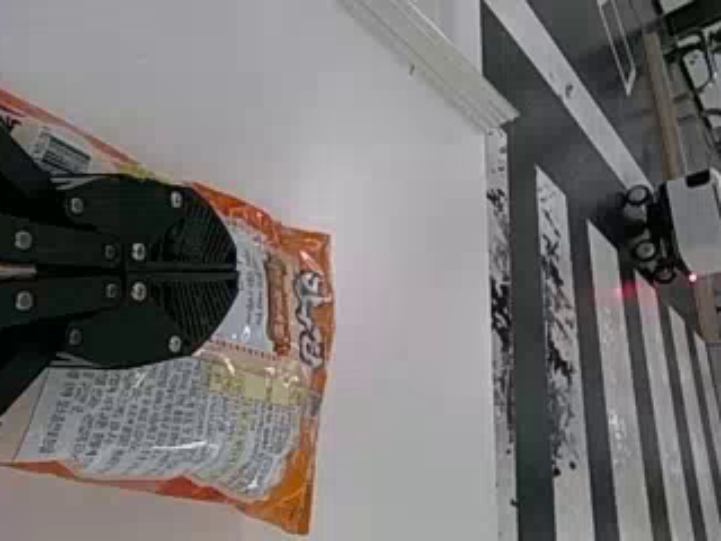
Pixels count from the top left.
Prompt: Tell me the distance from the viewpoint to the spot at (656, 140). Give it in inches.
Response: 230.0

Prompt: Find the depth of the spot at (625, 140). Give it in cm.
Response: 451.3

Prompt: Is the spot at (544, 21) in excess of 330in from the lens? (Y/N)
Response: N

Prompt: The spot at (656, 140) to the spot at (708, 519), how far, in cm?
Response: 428.7

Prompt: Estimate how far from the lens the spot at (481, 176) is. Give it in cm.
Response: 56.4

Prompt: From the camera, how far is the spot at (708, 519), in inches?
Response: 145.4

